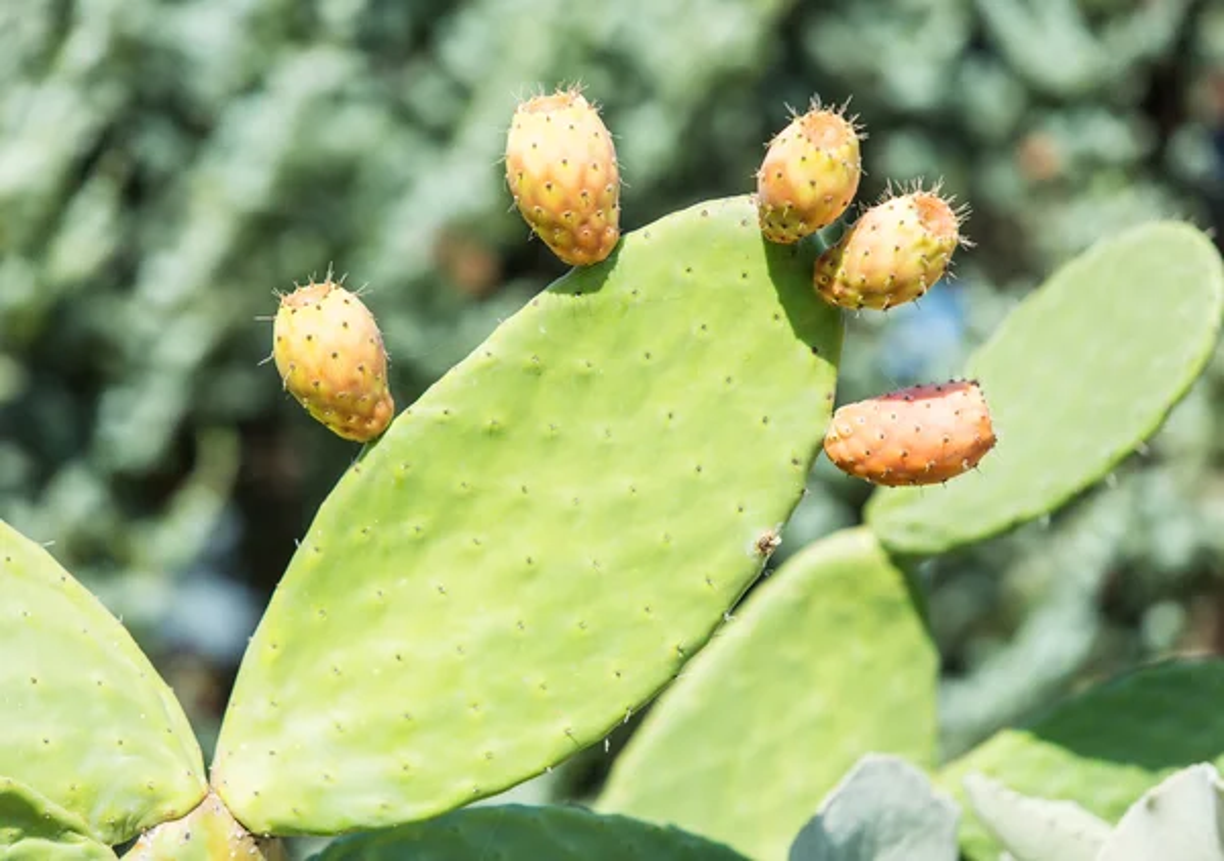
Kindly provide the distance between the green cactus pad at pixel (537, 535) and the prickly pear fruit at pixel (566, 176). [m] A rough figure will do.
0.15 metres

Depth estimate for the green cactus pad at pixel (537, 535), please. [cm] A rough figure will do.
110 centimetres

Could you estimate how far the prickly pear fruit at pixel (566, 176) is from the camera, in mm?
1061 millimetres

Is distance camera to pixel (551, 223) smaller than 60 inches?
Yes

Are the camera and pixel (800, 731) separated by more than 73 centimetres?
Yes

